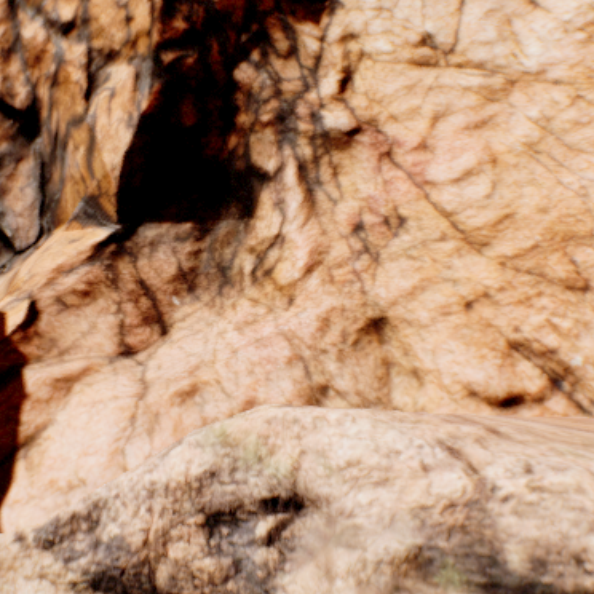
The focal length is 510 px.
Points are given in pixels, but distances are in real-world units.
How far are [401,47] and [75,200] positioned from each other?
27.2 ft

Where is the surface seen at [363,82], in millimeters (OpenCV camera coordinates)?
(1368, -4713, 11513)

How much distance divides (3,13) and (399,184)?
11.2 metres

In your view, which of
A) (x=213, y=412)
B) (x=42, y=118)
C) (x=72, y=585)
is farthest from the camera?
(x=42, y=118)

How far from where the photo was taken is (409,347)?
832cm

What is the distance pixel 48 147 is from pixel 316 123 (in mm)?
6755

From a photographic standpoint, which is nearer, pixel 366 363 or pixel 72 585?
pixel 72 585

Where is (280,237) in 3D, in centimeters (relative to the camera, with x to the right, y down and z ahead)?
(-40, -121, 1042)

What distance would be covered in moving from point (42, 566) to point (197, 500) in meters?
1.59

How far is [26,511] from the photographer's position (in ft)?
18.4

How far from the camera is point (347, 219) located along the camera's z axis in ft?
32.7

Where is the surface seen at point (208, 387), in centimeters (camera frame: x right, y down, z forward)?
(-133, 132, 739)

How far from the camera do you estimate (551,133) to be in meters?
10.6

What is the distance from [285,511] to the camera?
4.32 metres

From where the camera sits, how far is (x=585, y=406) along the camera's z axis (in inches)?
305

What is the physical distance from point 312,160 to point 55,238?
5.56 meters

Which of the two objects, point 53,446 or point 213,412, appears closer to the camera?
point 53,446

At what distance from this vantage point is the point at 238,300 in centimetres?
1013

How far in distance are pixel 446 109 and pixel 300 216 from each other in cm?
373

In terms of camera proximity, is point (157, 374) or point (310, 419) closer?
point (310, 419)

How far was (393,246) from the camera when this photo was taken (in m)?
9.46

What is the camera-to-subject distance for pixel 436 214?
972 cm

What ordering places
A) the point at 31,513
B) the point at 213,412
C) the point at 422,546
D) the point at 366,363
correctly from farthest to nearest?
the point at 366,363
the point at 213,412
the point at 31,513
the point at 422,546
